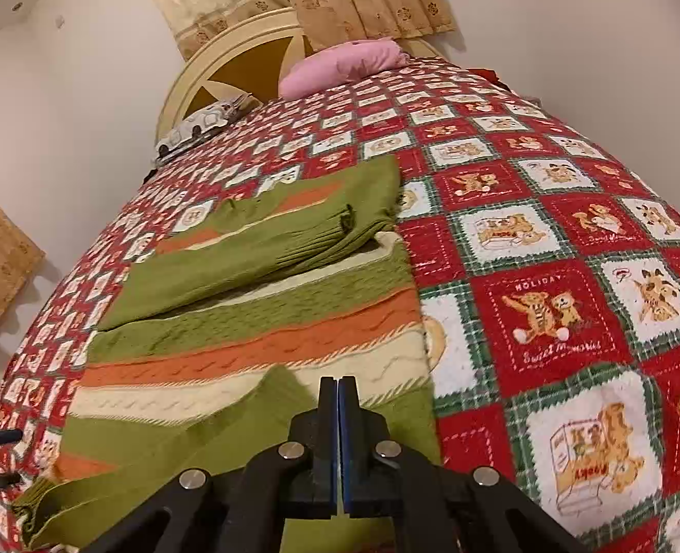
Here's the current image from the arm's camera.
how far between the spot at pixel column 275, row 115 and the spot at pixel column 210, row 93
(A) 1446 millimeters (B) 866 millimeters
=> (B) 866 millimeters
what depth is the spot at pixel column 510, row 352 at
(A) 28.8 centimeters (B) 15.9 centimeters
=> (B) 15.9 centimeters
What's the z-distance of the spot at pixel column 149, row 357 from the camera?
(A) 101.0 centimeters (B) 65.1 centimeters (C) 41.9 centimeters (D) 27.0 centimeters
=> (D) 27.0 centimeters
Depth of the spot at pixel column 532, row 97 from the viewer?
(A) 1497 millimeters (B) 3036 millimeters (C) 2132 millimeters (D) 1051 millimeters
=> (A) 1497 millimeters
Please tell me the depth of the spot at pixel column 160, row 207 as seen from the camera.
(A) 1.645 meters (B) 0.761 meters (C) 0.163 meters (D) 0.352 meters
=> (B) 0.761 meters
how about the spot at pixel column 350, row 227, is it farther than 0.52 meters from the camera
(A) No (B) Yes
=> (A) No
